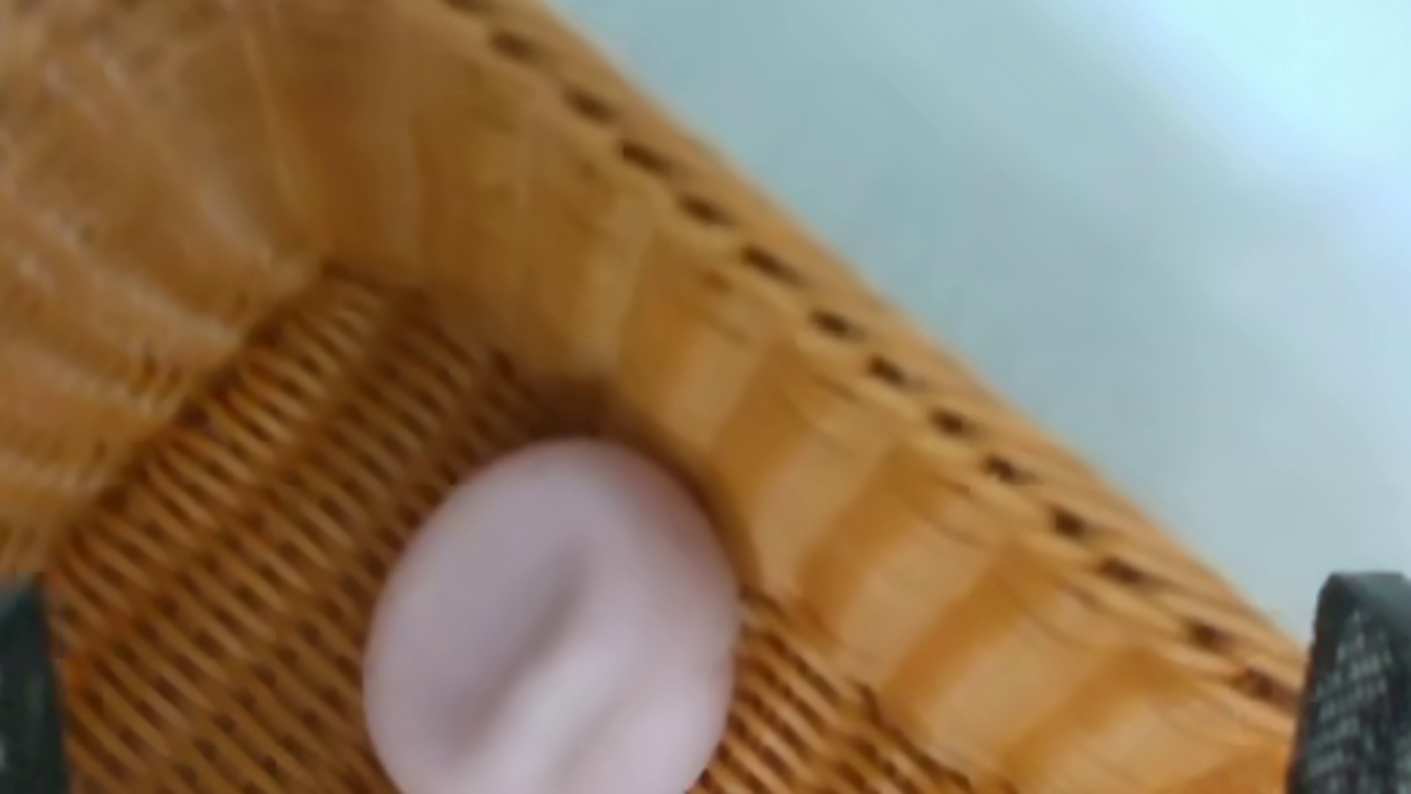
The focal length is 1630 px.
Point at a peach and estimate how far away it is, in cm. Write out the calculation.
Position in the image: (551, 651)
Endpoints: (425, 524), (687, 786)
Span in the image = √((687 - 425)² + (786 - 524)²) = 371 px
Actual span ≈ 6.4 cm
Depth = focal length · actual span / span in the image = 1630 · 6.4 / 371 = 28.1 cm
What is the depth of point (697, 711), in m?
0.285
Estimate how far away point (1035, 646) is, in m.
0.244
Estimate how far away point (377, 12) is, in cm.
24.5
